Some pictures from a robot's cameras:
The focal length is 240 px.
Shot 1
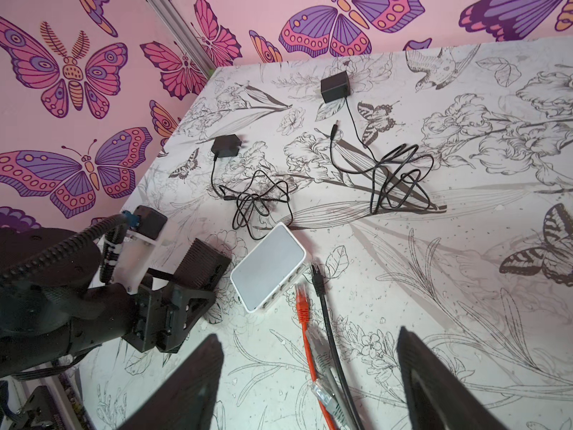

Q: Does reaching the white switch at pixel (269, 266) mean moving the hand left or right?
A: left
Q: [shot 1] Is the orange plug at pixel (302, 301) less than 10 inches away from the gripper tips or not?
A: yep
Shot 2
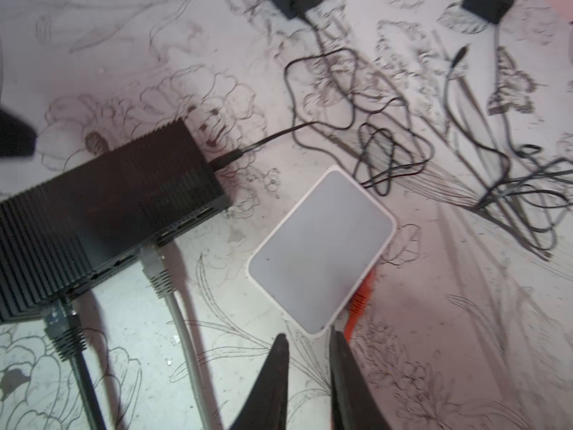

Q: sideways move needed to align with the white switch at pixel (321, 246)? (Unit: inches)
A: right: 0.4 inches
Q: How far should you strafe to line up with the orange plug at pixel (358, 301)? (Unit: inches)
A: right: 1.5 inches
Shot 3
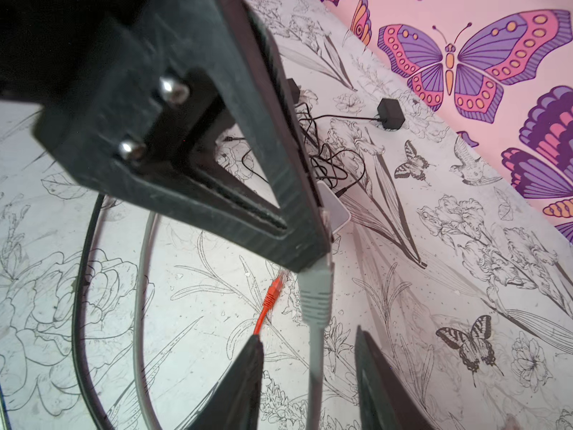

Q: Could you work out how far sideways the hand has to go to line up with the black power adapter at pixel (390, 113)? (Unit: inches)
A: right: 6.1 inches
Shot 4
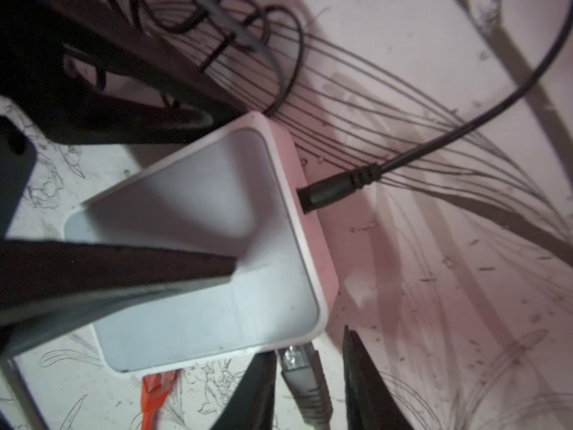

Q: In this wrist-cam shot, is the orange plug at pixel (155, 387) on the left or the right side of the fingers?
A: left
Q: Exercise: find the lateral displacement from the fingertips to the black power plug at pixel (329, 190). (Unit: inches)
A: right: 0.3 inches
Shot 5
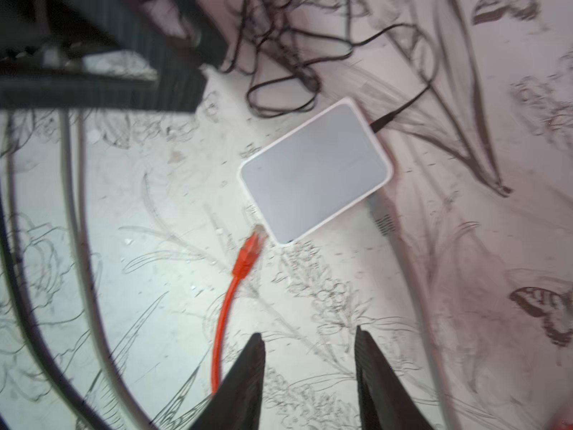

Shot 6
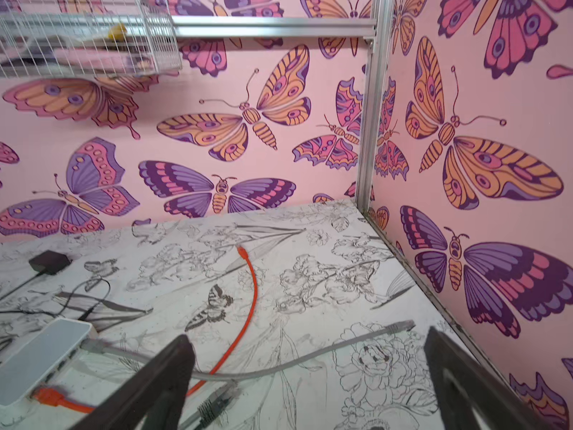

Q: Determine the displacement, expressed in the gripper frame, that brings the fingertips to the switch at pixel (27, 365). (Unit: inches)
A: left: 14.1 inches, down: 8.7 inches, forward: 5.3 inches
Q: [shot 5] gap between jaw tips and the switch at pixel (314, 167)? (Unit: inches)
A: 4.7 inches
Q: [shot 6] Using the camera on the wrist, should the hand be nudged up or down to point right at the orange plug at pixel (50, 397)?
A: down
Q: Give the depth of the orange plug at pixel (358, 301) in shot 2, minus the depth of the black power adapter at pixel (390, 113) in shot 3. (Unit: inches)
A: -10.3 inches
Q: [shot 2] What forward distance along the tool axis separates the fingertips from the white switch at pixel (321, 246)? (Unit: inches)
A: 3.2 inches
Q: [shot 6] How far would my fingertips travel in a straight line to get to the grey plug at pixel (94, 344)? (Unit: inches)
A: 16.3 inches
